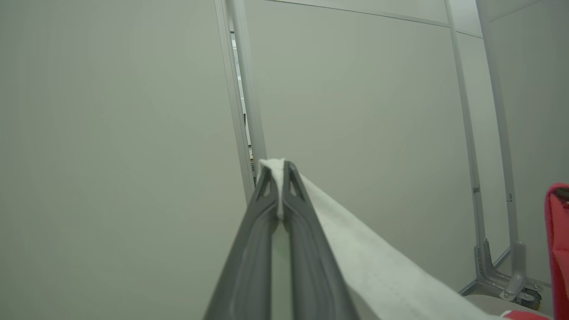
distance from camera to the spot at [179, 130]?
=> 0.522 meters
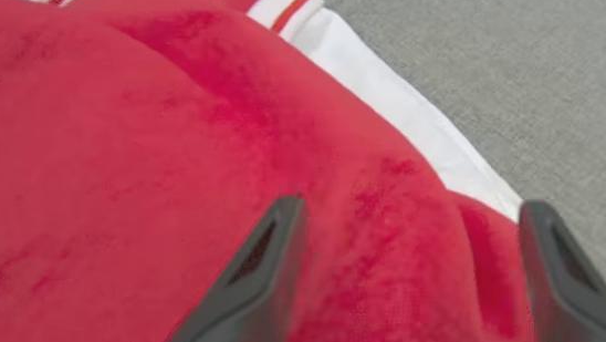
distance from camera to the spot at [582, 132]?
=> 0.186 meters
